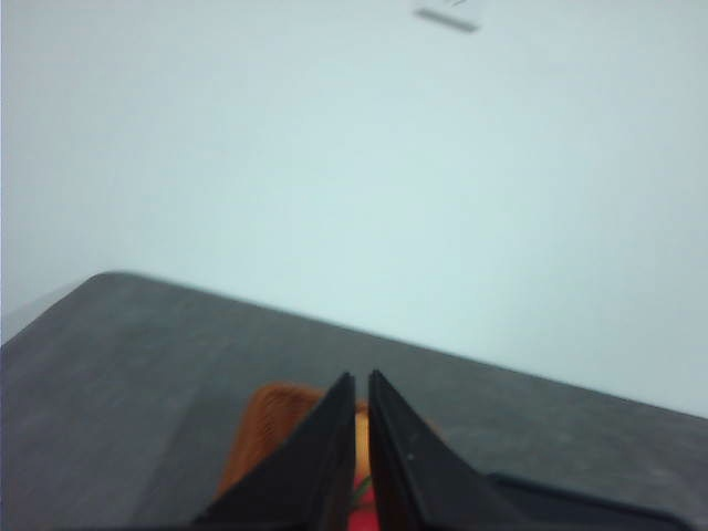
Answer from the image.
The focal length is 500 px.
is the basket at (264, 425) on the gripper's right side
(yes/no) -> No.
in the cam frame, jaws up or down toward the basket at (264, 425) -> down
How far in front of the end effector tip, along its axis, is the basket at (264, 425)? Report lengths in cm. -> 29.0
